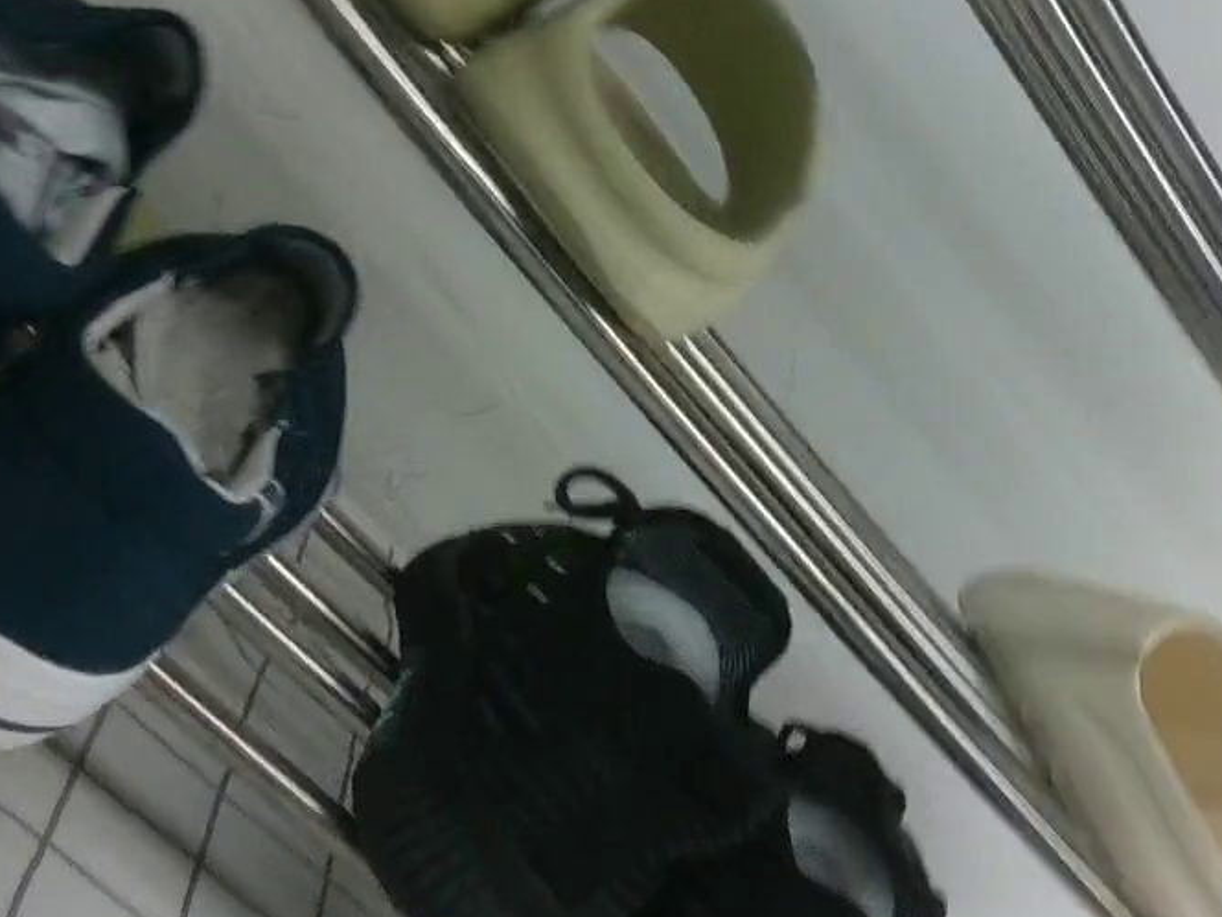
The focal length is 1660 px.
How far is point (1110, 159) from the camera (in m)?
0.44
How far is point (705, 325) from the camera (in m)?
0.40
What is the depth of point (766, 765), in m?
0.45
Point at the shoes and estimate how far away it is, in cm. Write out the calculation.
Pixel: (30, 525)
Edges: (6, 362), (205, 599)
Span in the image = √((205 − 6)² + (599 − 362)²) = 309 px
Physical span ≈ 6.2 cm
Distance = focal length × physical span ÷ span in the image = 1660 × 6.2 ÷ 309 = 33.3 cm
